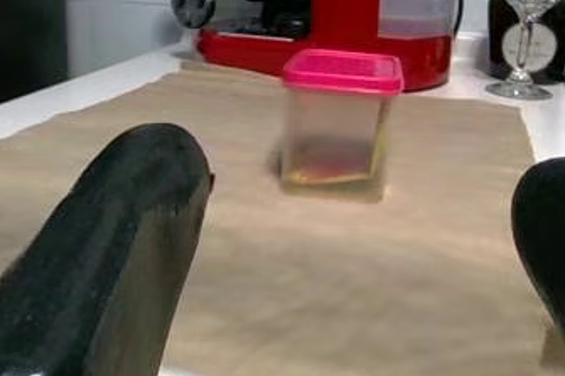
Would the pink-lidded container go between two walls 10 cm apart?
1: No 2: Yes
2
Estimate the camera's range to the pink-lidded container.
1: 36.2 cm 2: 22.2 cm
1
